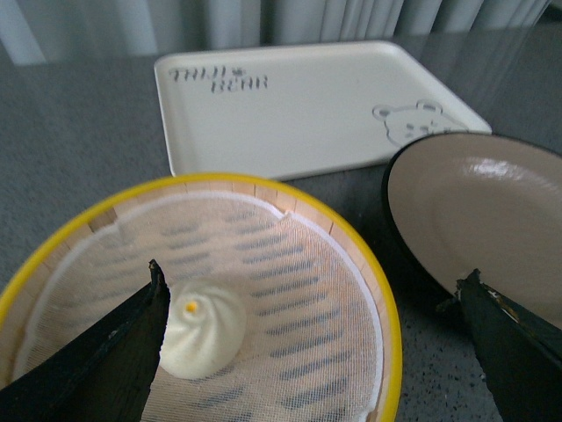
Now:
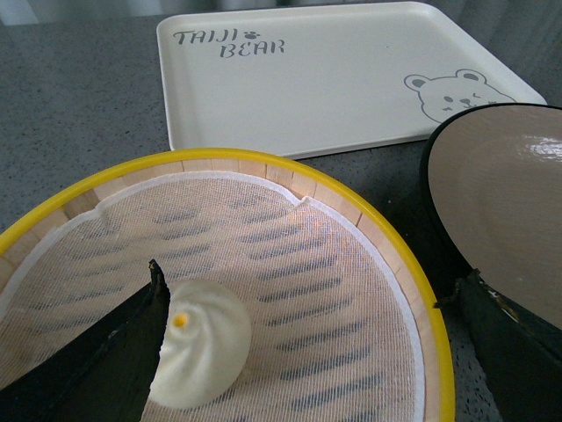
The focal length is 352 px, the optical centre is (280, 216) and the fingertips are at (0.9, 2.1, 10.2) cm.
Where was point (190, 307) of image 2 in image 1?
[198, 297]
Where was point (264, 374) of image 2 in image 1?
[257, 353]
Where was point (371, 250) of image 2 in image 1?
[342, 253]
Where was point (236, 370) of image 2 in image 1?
[235, 348]
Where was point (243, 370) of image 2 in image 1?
[240, 350]
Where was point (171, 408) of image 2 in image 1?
[184, 379]
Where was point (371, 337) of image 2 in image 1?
[342, 322]
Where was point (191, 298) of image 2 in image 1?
[199, 290]
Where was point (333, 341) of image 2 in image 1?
[312, 326]
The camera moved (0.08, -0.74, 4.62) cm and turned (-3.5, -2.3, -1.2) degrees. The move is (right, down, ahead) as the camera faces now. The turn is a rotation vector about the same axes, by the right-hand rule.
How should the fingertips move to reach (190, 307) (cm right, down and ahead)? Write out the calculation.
Same point in image 1: (198, 297)
Lens distortion: small
Corrected for the turn = (198, 297) rotated by (3.5, 2.3, 1.2) degrees = (212, 273)
Shift in y = 273 - 307 = -34 px
Pixels from centre = 273 - 216 = 57 px
Depth = (focal length * move down - pixels from centre * move ahead) / shift = (352 * (-0.74) - 57 * 4.62) / (-34) = (-260.48 - 263.34) / (-34) = -523.82 / (-34) = 15.4 cm
Right of the camera = (x - centre x) * depth / focal length = (190 - 280) * 15.4 / 352 = -3.9 cm
Down from the camera = (y - centre y) * depth / focal length = (307 - 216) * 15.4 / 352 = 4.0 cm
From the fingertips = (right, down, depth) - fingertips = (-3.9, 4.0, 15.4) - (0.9, 2.1, 10.2) = (-4.8, 1.9, 5.2) cm
Between the fingers? no
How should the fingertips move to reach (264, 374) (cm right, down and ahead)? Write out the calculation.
Same point in image 1: (257, 353)
Lens distortion: small
Corrected for the turn = (257, 353) rotated by (3.5, 2.3, 1.2) degrees = (269, 328)
Shift in y = 328 - 374 = -46 px
Pixels from centre = 328 - 216 = 112 px
Depth = (focal length * move down - pixels from centre * move ahead) / shift = (352 * (-0.74) - 112 * 4.62) / (-46) = (-260.48 - 517.44) / (-46) = -777.92 / (-46) = 16.9 cm
Right of the camera = (x - centre x) * depth / focal length = (264 - 280) * 16.9 / 352 = -0.8 cm
Down from the camera = (y - centre y) * depth / focal length = (374 - 216) * 16.9 / 352 = 7.6 cm
From the fingertips = (right, down, depth) - fingertips = (-0.8, 7.6, 16.9) - (0.9, 2.1, 10.2) = (-1.7, 5.5, 6.7) cm
Between the fingers? no
